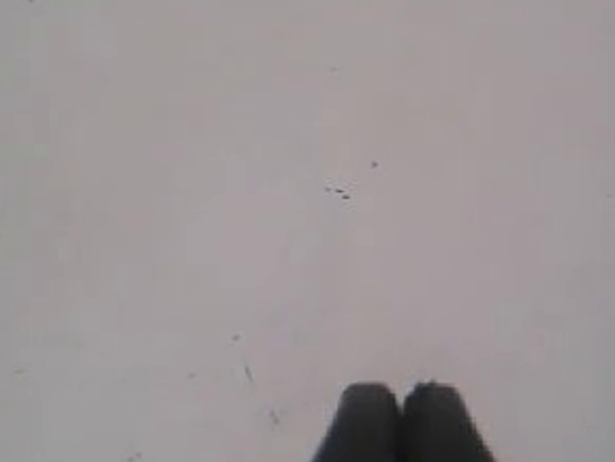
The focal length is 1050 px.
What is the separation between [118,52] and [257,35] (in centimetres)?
4.9

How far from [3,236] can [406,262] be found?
0.394ft

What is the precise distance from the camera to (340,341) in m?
0.276

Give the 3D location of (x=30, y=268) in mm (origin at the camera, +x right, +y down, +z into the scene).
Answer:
(-78, 10, 308)

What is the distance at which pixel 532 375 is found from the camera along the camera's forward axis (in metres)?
0.261

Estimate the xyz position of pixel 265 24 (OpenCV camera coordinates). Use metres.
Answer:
(-0.015, -0.074, 0.378)

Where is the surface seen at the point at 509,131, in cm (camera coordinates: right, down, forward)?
(6.3, -3.1, 32.3)

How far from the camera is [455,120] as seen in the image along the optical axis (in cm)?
33.0

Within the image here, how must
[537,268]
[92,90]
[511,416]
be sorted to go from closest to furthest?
[511,416] < [537,268] < [92,90]

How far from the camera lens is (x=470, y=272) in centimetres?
28.6

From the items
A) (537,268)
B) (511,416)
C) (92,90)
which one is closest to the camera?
(511,416)

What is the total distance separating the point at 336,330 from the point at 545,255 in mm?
62

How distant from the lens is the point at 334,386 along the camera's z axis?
266mm

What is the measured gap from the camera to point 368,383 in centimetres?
26.5

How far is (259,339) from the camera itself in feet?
0.918

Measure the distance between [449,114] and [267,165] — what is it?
0.060m

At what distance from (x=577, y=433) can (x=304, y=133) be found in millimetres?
133

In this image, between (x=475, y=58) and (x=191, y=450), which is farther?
(x=475, y=58)

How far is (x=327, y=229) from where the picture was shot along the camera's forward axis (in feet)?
0.994

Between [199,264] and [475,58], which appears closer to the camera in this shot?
[199,264]

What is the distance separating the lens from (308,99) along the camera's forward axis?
345 mm
